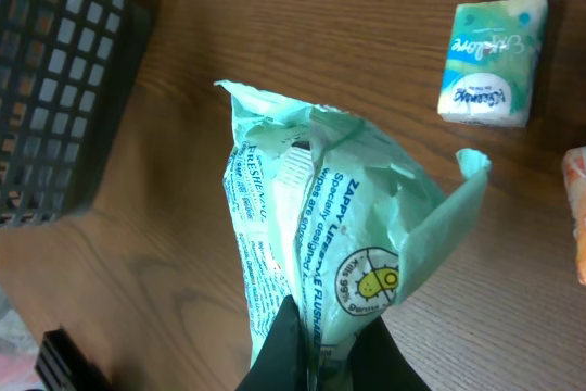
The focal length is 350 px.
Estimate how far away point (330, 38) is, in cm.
31.9
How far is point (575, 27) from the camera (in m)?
0.218
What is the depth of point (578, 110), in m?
0.212
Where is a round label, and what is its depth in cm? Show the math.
Position in the image: (367, 280)
Edges: (367, 248), (367, 314)
Size in the image = 314 − 248 = 66 px
Real size ≈ 1.2 cm
Distance from the camera = focal length × real size ÷ size in the image = 350 × 1.2 ÷ 66 = 6.4 cm
